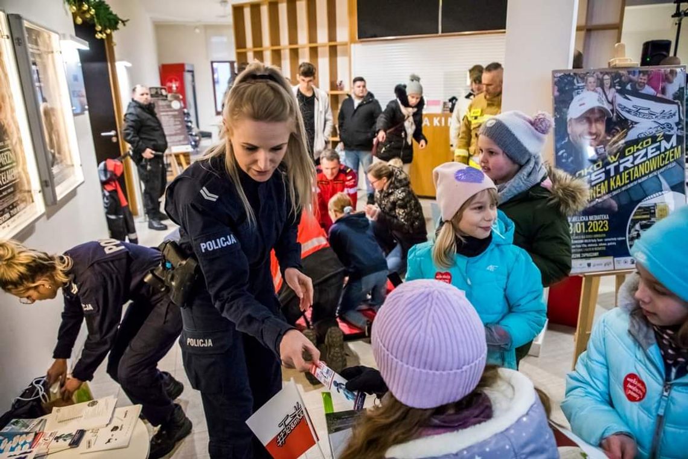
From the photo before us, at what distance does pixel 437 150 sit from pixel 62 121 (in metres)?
4.71

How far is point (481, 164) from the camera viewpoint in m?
1.91

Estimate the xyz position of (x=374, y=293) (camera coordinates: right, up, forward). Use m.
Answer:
(0.21, -0.43, 3.22)

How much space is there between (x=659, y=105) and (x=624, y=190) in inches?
18.2

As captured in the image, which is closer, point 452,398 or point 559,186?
point 452,398

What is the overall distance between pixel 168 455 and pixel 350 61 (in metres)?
6.12

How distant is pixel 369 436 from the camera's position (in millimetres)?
836

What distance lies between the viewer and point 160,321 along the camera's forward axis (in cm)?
205

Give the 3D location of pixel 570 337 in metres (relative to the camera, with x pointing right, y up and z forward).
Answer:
(1.47, -0.71, 3.11)

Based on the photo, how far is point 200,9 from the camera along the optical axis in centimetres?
948

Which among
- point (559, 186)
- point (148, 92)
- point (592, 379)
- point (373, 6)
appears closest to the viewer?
point (592, 379)

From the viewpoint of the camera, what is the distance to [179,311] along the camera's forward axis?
2.04 meters

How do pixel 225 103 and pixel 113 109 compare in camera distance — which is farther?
pixel 113 109

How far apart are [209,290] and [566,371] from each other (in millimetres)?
2246

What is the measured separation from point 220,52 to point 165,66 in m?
1.54

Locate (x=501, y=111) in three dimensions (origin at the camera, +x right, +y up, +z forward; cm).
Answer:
(103, 78, 314)

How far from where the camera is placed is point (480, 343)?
0.83m

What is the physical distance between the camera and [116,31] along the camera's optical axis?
6199 mm

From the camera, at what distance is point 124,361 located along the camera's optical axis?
6.69 feet

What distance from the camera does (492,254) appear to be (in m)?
1.62

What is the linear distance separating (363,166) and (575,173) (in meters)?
3.97

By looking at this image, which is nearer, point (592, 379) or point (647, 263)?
point (647, 263)

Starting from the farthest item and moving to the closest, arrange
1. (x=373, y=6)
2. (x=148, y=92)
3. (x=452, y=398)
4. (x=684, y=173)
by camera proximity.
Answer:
(x=373, y=6) > (x=148, y=92) > (x=684, y=173) > (x=452, y=398)
